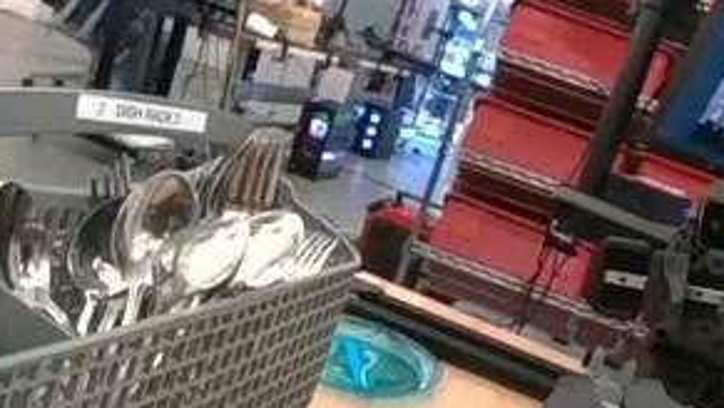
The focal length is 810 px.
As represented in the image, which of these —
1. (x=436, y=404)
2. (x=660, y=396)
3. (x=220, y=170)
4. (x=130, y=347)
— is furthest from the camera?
(x=436, y=404)

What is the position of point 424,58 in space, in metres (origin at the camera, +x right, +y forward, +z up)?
(0.423, 5.405, 0.946)

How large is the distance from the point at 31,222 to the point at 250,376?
0.15m

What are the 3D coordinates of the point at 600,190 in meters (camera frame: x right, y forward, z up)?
(0.407, 1.342, 0.026)

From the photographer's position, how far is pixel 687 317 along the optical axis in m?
0.60

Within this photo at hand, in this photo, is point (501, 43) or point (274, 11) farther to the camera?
point (274, 11)

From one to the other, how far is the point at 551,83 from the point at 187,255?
2353 millimetres

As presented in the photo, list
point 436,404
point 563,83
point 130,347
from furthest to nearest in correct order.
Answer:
point 563,83
point 436,404
point 130,347

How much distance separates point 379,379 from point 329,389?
0.05 meters

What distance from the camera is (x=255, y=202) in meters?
0.54

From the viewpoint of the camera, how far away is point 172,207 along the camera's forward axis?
0.46 m

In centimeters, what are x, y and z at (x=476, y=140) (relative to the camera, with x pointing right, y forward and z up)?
(40.0, 281.3, 22.0)

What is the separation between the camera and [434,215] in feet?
9.85

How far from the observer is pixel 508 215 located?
9.094ft

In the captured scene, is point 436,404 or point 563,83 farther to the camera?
point 563,83

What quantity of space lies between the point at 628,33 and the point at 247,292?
2417 millimetres

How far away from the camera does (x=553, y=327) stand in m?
2.80

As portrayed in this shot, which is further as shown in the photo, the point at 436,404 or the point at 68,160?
the point at 436,404

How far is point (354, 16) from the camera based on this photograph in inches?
214.87

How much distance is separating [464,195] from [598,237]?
1541 millimetres

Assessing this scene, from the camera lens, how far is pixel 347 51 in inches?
215.12

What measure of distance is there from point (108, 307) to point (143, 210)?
52mm

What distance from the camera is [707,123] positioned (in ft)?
4.40
